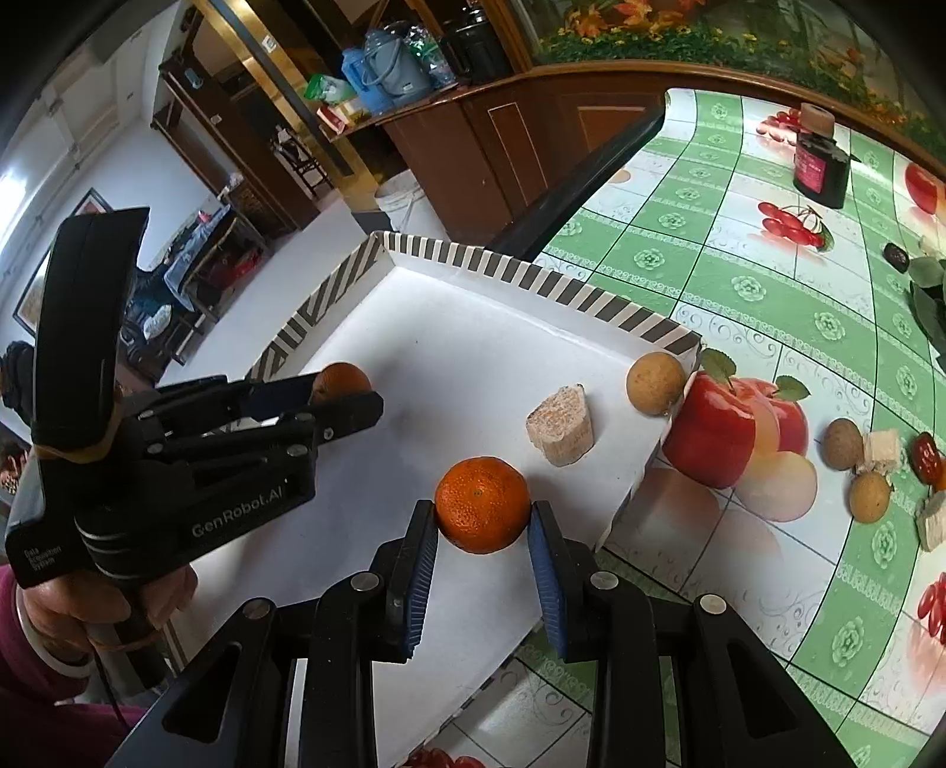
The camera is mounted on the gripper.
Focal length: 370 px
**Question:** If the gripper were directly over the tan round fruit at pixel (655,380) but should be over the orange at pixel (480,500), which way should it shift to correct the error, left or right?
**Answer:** left

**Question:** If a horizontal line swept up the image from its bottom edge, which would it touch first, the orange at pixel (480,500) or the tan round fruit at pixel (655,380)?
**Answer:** the orange

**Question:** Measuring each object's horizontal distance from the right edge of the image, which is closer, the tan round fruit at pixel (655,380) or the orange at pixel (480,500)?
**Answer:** the tan round fruit

